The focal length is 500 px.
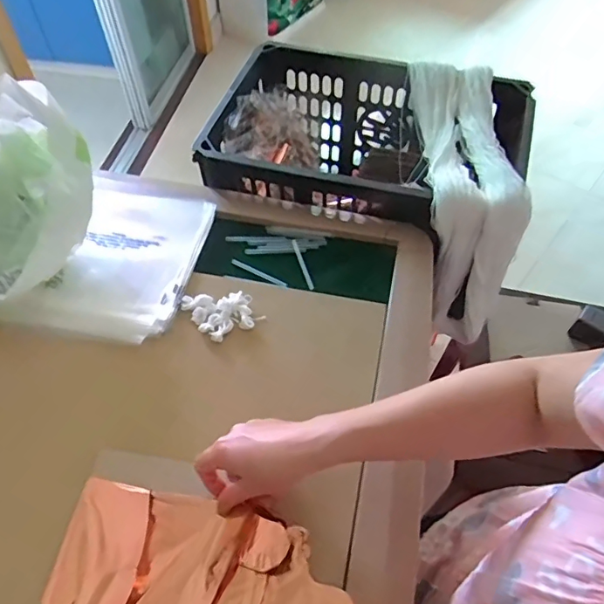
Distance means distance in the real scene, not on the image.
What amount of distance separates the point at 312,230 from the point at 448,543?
41.6cm

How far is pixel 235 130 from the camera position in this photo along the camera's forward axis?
31.63 inches

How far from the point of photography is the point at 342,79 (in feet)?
2.859

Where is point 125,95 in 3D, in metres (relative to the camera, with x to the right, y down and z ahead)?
(-0.695, -0.805, 2.058)

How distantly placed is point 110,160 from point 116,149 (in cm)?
6.1

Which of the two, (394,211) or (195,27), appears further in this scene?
(195,27)

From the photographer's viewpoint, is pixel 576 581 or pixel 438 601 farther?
pixel 438 601

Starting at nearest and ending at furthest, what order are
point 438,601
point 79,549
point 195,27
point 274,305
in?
point 79,549, point 438,601, point 274,305, point 195,27

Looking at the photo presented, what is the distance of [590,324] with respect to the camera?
0.917m

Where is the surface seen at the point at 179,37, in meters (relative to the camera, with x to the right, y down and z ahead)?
(-0.553, -1.190, 2.386)

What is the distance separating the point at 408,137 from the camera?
896 mm

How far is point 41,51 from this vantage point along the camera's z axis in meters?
2.284

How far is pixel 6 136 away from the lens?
68.7 centimetres

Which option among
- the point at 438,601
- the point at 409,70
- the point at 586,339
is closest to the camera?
the point at 438,601

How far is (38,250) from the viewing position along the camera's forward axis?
58.5 cm

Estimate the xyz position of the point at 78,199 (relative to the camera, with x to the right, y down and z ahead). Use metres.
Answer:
(-0.259, -0.117, 0.597)

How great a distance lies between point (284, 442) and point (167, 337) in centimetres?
22.0

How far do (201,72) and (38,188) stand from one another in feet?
7.246

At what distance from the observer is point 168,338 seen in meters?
0.562

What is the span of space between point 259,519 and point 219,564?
0.161 feet

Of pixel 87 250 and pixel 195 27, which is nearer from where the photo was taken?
pixel 87 250

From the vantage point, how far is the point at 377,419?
0.401 m

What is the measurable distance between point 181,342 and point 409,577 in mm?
339
